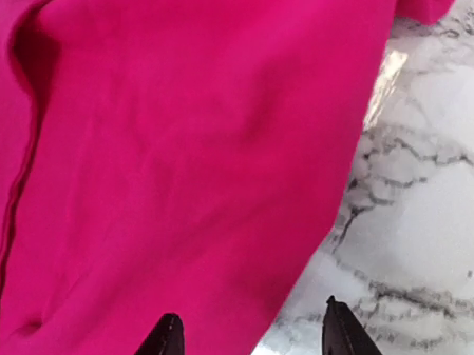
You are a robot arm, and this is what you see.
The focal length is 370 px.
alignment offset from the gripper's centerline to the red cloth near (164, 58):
3 cm left, then 6 cm up
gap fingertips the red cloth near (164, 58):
9 cm
